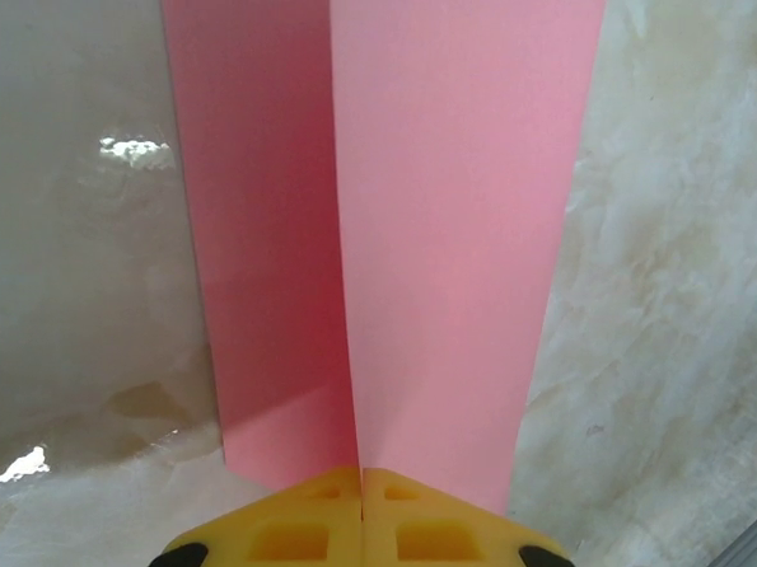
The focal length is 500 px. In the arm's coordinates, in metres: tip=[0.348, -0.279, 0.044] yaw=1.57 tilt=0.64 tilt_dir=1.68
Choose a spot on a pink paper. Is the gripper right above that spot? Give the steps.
Pink paper: pixel (459, 95)
Spot straight below the gripper: (298, 428)
Offset right in the picture ≈ 0.042 m
Offset up in the picture ≈ 0.069 m
Picture right, in the arm's axes = (cos(yaw), sin(yaw)) = (cos(1.57), sin(1.57)) = (0.001, 1.000)
Picture up, in the arm's axes = (-sin(yaw), cos(yaw)) = (-1.000, 0.001)
Move = offset right · picture right + offset up · picture up = 0.042 · (0.001, 1.000) + 0.069 · (-1.000, 0.001) = (-0.069, 0.042) m
Goal = tip + move = (0.348, -0.279) + (-0.069, 0.042) = (0.279, -0.237) m
Length of the move = √((-0.069)² + 0.042²) = 0.081 m
Lined up (within 0.02 m)? 0.081 ≥ 0.02, so no
